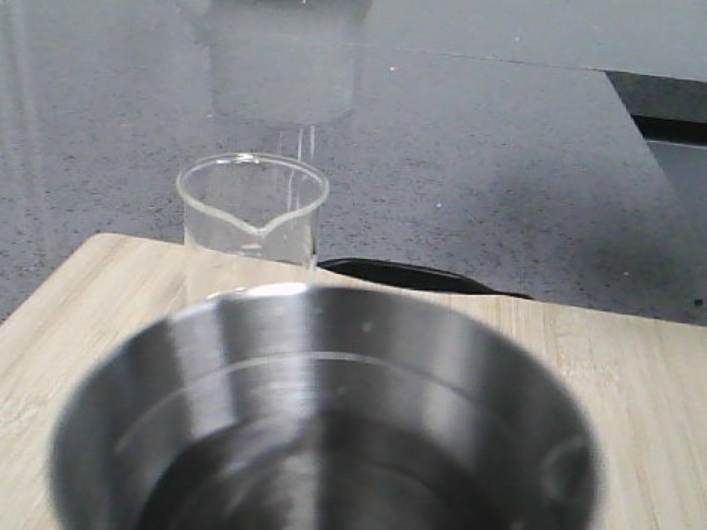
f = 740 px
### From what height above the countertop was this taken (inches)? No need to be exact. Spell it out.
Seven inches

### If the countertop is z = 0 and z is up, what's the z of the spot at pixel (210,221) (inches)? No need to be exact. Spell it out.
Three inches

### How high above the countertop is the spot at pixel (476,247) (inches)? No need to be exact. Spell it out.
Zero inches

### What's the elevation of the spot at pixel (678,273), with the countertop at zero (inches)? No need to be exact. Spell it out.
Zero inches

